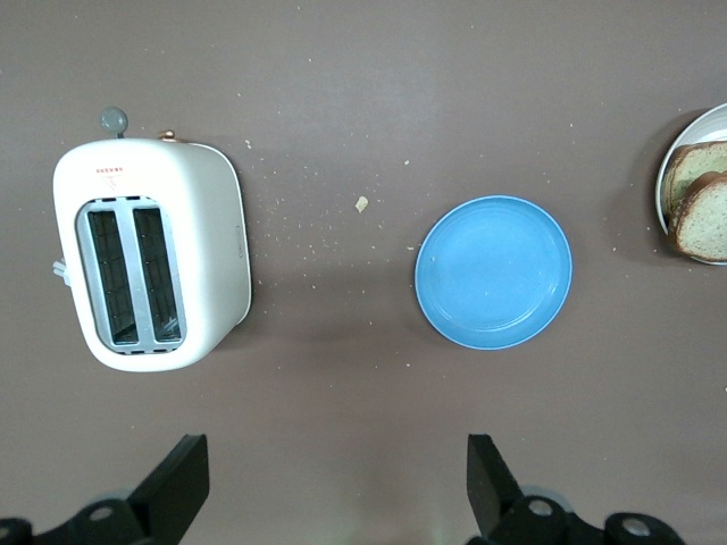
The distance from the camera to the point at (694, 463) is 25 inches.
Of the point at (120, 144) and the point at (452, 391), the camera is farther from the point at (452, 391).
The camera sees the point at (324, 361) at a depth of 24 inches.
